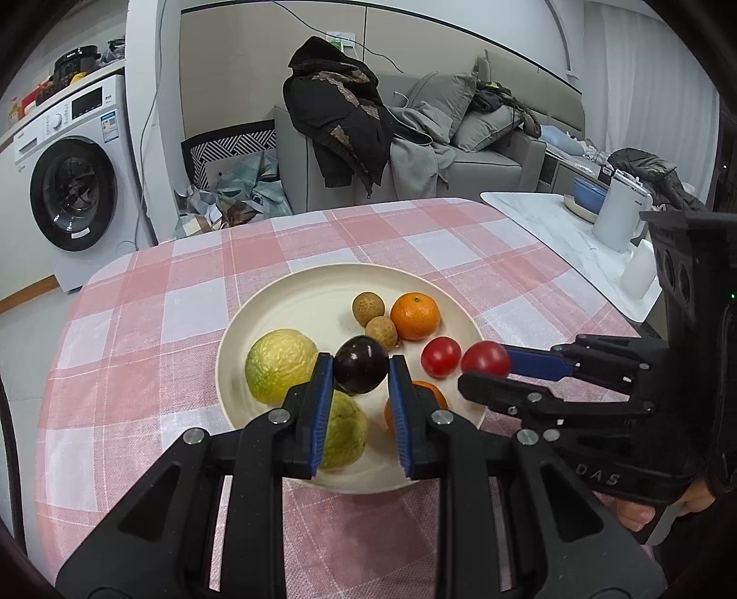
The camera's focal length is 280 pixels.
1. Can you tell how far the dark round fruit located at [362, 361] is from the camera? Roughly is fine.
Roughly 112 millimeters.
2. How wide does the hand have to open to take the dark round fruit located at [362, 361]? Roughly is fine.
Roughly 26 millimeters.
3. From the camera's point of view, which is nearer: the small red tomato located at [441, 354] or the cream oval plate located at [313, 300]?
The small red tomato.
